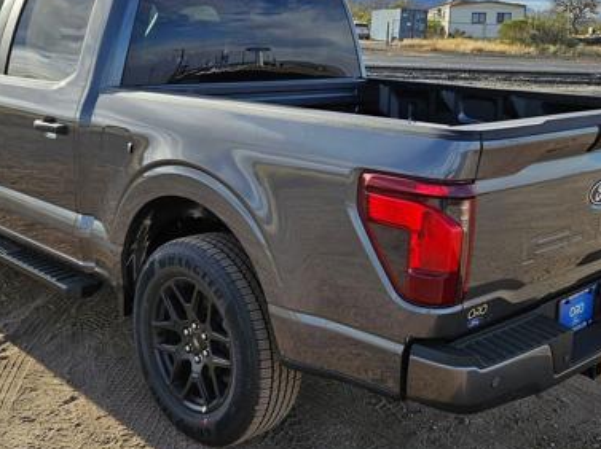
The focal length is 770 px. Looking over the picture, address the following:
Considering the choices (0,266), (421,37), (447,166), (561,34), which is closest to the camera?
(447,166)

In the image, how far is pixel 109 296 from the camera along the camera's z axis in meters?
4.63

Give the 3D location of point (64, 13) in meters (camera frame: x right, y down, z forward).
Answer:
(-1.18, -1.06, 3.80)

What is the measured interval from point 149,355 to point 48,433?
1.70 ft

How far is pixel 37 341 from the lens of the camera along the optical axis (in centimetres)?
406

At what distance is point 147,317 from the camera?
3342mm

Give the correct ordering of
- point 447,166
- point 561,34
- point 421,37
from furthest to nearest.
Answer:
1. point 421,37
2. point 561,34
3. point 447,166

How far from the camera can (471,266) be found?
7.81 feet

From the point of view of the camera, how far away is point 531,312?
2.69 m

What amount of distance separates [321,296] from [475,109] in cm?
201

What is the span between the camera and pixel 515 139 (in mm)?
2362

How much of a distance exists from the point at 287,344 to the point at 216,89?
1.53 metres

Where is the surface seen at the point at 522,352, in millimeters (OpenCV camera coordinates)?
(698, 403, 2489)

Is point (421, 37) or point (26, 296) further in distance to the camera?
point (421, 37)

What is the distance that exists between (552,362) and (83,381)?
2.18 meters

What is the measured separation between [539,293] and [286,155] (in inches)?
39.0

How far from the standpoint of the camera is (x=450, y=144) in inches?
89.0

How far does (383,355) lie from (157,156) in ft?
4.15

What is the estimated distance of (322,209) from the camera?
98.9 inches

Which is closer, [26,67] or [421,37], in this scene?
[26,67]

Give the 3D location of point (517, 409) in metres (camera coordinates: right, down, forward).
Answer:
(0.98, 0.83, 3.57)

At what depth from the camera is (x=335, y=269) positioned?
2.52m

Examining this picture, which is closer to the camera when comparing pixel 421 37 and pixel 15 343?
pixel 15 343
